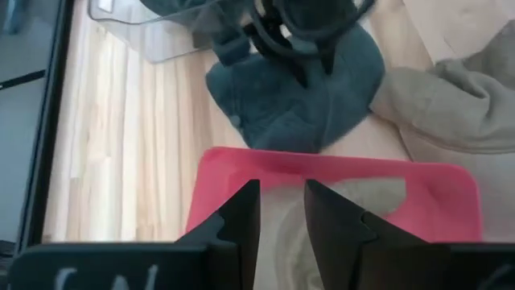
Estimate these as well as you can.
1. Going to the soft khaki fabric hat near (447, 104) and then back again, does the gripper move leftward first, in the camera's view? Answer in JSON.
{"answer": "no"}
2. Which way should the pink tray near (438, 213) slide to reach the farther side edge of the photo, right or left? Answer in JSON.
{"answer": "left"}
